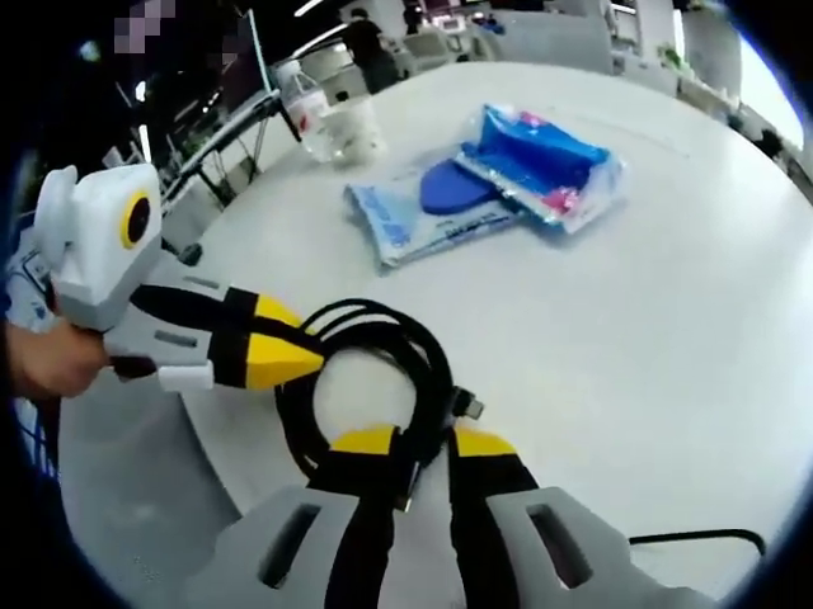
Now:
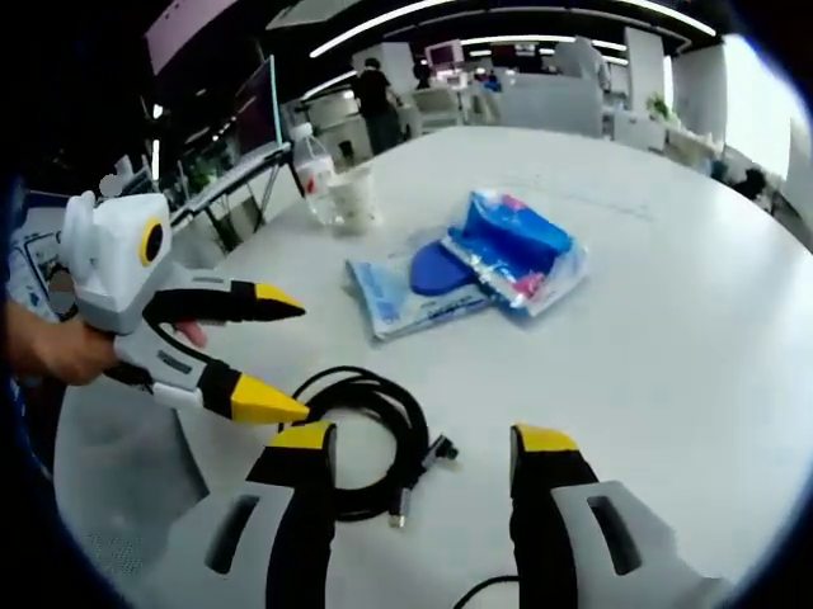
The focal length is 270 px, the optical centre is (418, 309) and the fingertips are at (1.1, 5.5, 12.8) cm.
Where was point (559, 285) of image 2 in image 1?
[597, 200]
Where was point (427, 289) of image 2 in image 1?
[441, 208]
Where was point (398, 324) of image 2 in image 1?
[409, 247]
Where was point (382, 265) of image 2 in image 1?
[388, 188]
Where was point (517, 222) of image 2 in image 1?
[540, 136]
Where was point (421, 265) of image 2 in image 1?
[432, 184]
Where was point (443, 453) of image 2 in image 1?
[463, 412]
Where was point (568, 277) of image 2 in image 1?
[606, 192]
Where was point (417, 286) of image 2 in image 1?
[429, 205]
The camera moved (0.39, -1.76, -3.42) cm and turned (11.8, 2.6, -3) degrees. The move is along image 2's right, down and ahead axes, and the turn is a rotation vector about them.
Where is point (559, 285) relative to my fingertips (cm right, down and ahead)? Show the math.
In image 1: (597, 200)
Lens distortion: too large to triangulate
Depth ≈ 19.6 cm
Right of the camera ≈ 11.4 cm
Down from the camera ≈ -2.0 cm
Offset = (right, down, depth) - fingertips = (11.4, -2.0, 19.6) - (1.1, 5.5, 12.8) = (10.3, -7.5, 6.8) cm
Between the fingers? no
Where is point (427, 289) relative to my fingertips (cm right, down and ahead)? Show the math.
In image 1: (441, 208)
Lens distortion: too large to triangulate
Depth ≈ 24.6 cm
Right of the camera = (x - centre x) * depth / focal length = (427 - 418) * 24.6 / 270 = 0.8 cm
Down from the camera = (y - centre y) * depth / focal length = (289 - 309) * 24.6 / 270 = -1.8 cm
Offset = (right, down, depth) - fingertips = (0.8, -1.8, 24.6) - (1.1, 5.5, 12.8) = (-0.3, -7.3, 11.8) cm
Between the fingers? no
